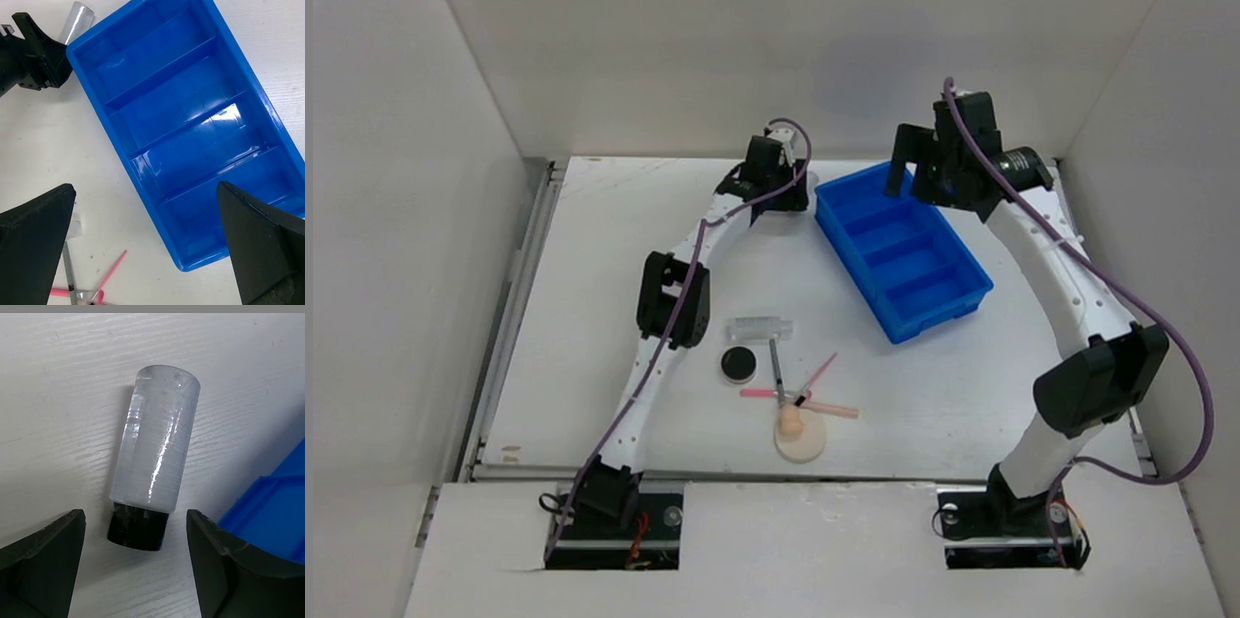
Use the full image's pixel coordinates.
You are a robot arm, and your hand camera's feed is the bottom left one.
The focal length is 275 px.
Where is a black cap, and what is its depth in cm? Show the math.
Position in the image: (138, 527)
Endpoints: (110, 522), (163, 533)
Span in the image = √((163 - 110)² + (533 - 522)²) = 54 px
Actual span ≈ 2.7 cm
Depth = focal length · actual span / span in the image = 275 · 2.7 / 54 = 13.8 cm
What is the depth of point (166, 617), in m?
0.16
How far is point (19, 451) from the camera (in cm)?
14.2
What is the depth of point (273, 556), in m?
0.08
